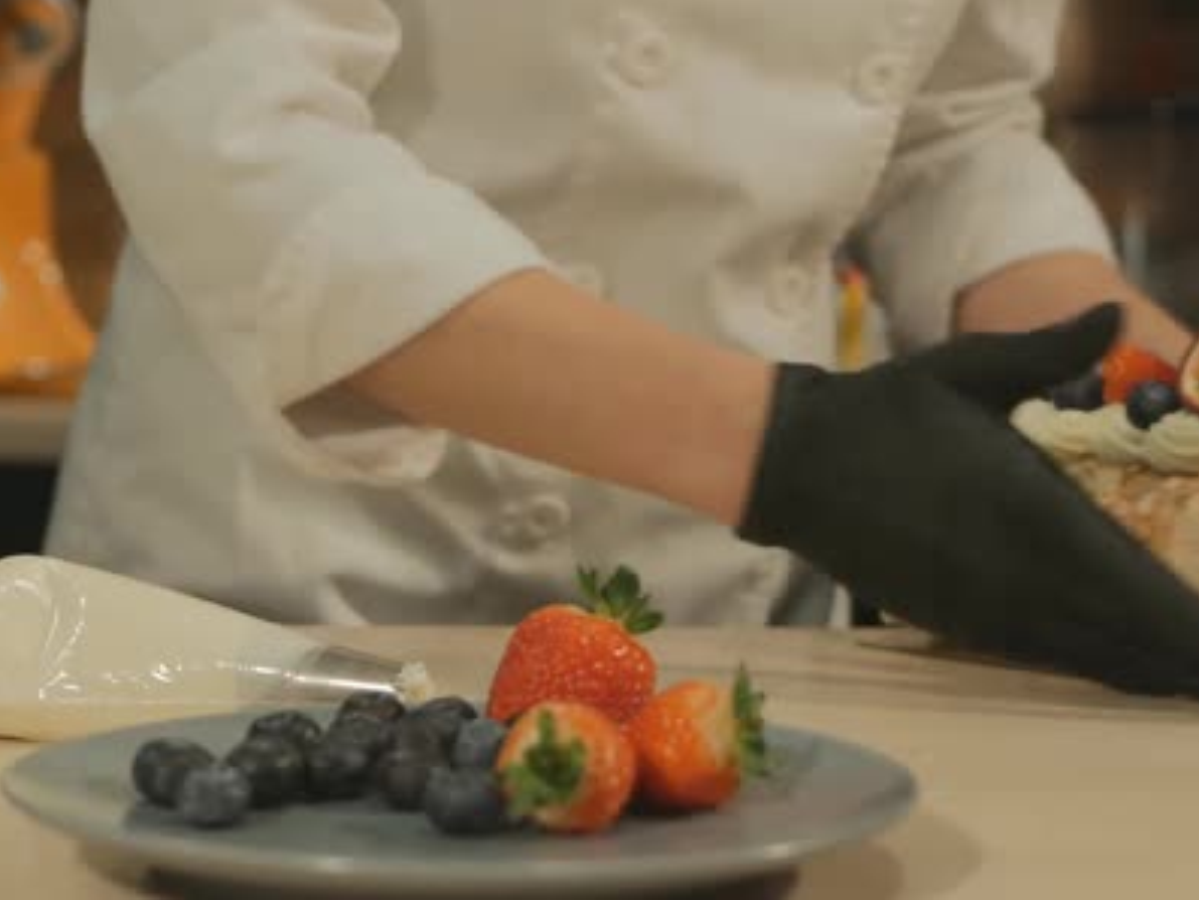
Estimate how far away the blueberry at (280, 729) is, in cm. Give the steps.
Opposite edges: (252, 720), (321, 734)
Actual size ≈ 1.9 cm
Size in pixels = √((321 - 252)² + (734 - 720)²) = 70 px
Focal length ≈ 3630 px
Distance = focal length · actual size / size in pixels = 3630 · 1.9 / 70 = 98.5 cm
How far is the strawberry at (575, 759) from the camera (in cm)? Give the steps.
Opposite edges: (495, 766), (637, 767)
Actual size ≈ 3.5 cm
Size in pixels = √((637 - 495)² + (767 - 766)²) = 142 px
Distance = focal length · actual size / size in pixels = 3630 · 3.5 / 142 = 89.5 cm
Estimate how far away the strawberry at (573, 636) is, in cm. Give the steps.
Opposite edges: (491, 679), (657, 679)
Actual size ≈ 4.7 cm
Size in pixels = 657 - 491 = 166 px
Distance = focal length · actual size / size in pixels = 3630 · 4.7 / 166 = 102.8 cm
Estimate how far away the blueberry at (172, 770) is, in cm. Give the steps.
Opposite edges: (199, 744), (146, 801)
Actual size ≈ 2.0 cm
Size in pixels = √((199 - 146)² + (801 - 744)²) = 78 px
Distance = focal length · actual size / size in pixels = 3630 · 2.0 / 78 = 93.1 cm
